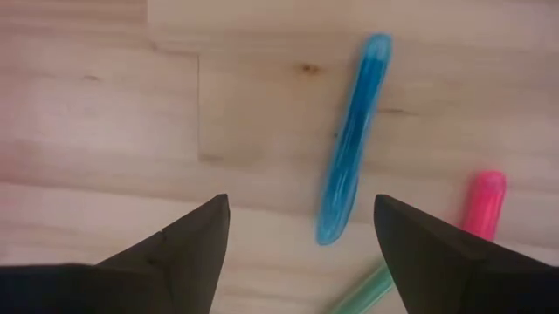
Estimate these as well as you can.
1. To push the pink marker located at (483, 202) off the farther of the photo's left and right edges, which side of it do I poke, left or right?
right
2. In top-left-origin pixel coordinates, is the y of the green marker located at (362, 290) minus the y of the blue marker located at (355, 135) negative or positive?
positive
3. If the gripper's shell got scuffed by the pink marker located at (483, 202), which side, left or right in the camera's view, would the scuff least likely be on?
left
